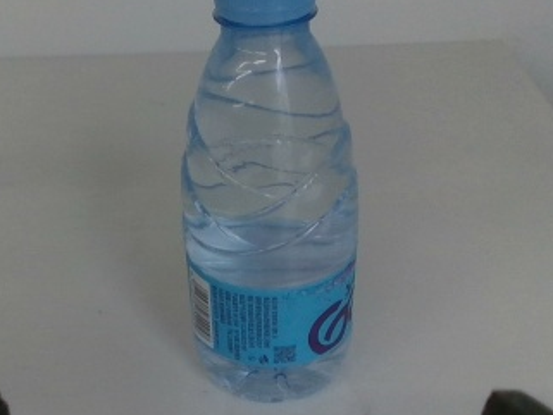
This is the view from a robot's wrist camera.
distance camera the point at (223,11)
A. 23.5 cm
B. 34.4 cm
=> A
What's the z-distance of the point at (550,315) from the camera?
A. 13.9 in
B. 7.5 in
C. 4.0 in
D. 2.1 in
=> A
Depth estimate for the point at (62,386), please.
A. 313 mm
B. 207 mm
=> A
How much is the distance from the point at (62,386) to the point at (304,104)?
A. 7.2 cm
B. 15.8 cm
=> B
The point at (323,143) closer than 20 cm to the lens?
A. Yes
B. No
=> B
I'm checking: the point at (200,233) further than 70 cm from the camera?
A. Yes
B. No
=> B
